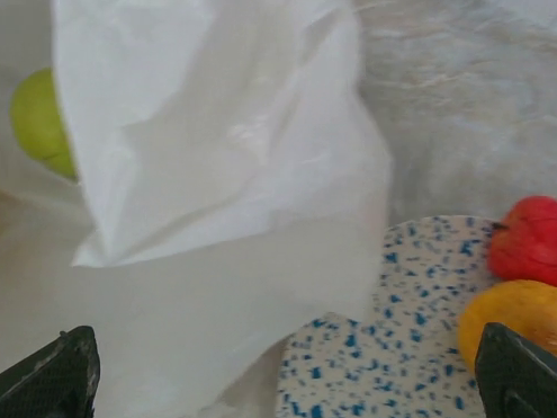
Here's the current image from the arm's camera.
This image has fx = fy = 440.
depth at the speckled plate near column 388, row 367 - 0.255 m.
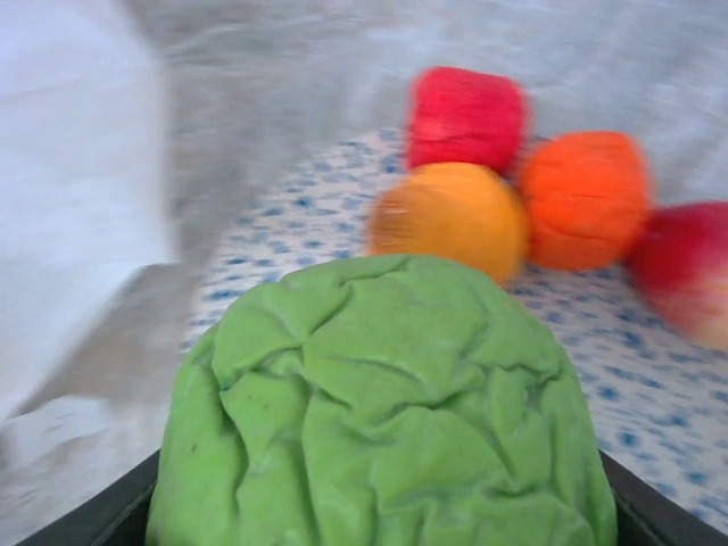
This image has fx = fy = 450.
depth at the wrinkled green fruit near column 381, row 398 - 0.065 m.
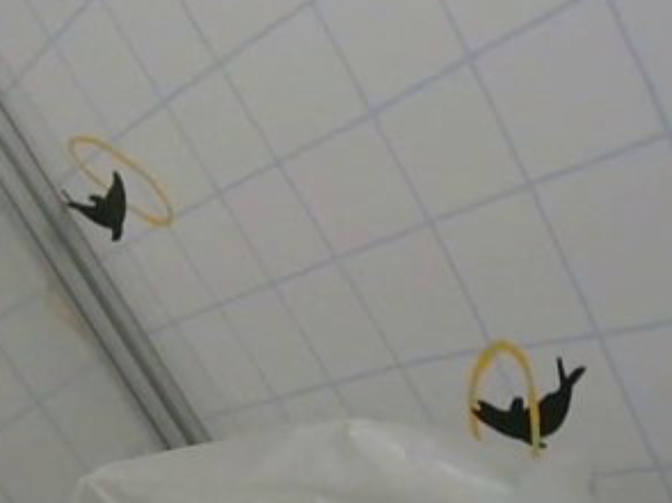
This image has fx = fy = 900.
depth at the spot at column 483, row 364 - 0.558 m.
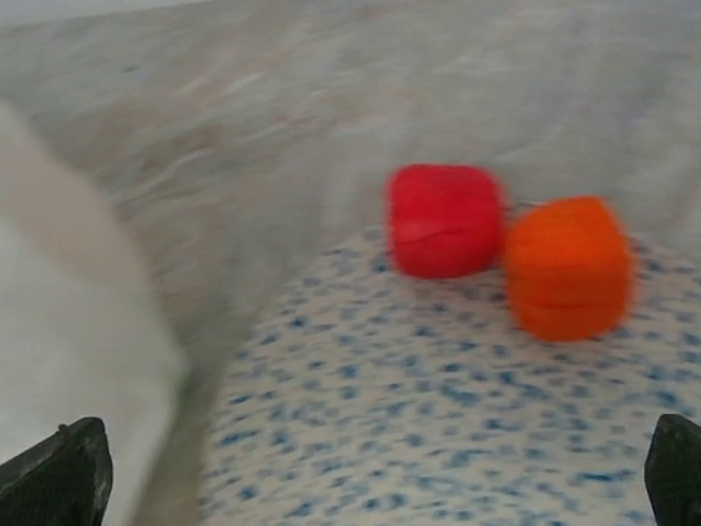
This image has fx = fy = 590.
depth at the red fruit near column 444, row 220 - 0.265 m.
